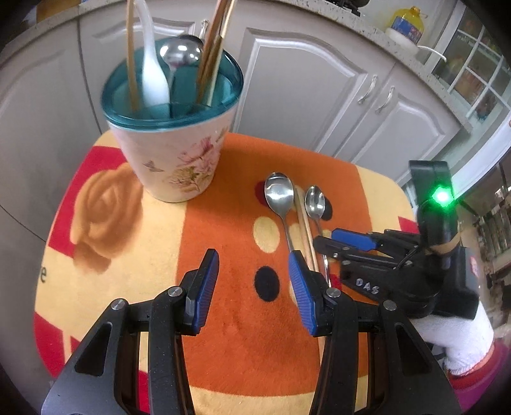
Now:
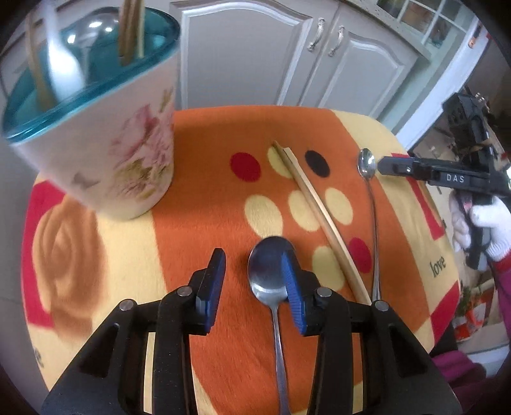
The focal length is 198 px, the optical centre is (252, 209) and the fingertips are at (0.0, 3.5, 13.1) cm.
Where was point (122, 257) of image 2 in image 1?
[153, 226]
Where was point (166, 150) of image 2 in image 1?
[212, 165]
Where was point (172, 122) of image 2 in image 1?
[222, 147]
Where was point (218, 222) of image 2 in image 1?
[232, 227]
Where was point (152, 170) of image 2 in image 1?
[198, 175]
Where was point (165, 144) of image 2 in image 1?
[213, 161]
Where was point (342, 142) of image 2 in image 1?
[354, 196]
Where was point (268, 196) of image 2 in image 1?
[274, 220]
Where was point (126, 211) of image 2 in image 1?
[170, 196]
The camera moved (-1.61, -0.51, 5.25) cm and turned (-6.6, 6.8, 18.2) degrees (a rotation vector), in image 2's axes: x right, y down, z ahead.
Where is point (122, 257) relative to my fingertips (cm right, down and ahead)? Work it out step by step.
Same point in image 1: (153, 226)
Lens distortion: too large to triangulate
Depth ≈ 12.6 cm
Right of the camera ≈ -10.2 cm
Down from the camera ≈ 3.8 cm
Offset = (right, down, depth) − fingertips = (-10.2, 3.8, 12.6) − (0.0, 3.5, 13.1) = (-10.2, 0.3, -0.5) cm
Would the fingertips close on that exact spot? no
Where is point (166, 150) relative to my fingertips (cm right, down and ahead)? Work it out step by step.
Same point in image 1: (212, 165)
Lens distortion: too large to triangulate
Depth ≈ 12.0 cm
Right of the camera ≈ -5.8 cm
Down from the camera ≈ -3.9 cm
Offset = (right, down, depth) − fingertips = (-5.8, -3.9, 12.0) − (0.0, 3.5, 13.1) = (-5.8, -7.4, -1.1) cm
Would the fingertips close on that exact spot? no
